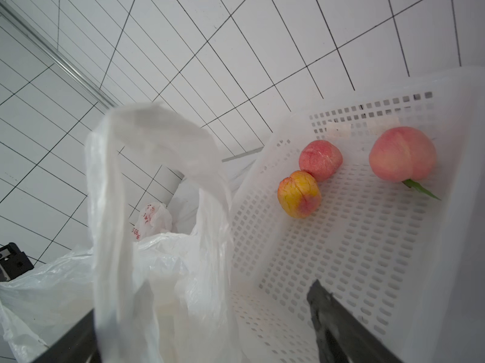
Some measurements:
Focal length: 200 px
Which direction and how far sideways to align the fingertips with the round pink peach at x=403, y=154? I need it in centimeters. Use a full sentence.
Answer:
The left-right offset of the round pink peach at x=403, y=154 with respect to the end effector is 22.1 centimeters to the right.
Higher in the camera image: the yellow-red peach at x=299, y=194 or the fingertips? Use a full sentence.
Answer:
In the camera image, the yellow-red peach at x=299, y=194 appears higher than the fingertips.
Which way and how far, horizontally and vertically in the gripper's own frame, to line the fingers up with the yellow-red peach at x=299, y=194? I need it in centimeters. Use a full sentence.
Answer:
To line the gripper up with the yellow-red peach at x=299, y=194 in its own frame, it should move 12.7 centimeters to the right and 7.7 centimeters down.
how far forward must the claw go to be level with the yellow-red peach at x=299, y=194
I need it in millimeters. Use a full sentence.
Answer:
Moving straight along its axis, the tool tip reaches the level of the yellow-red peach at x=299, y=194 after 224 millimeters.
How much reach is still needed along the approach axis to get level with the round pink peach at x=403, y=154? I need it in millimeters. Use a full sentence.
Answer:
In the pointing direction, the distance still to close between the jaws and the round pink peach at x=403, y=154 is 174 millimeters.
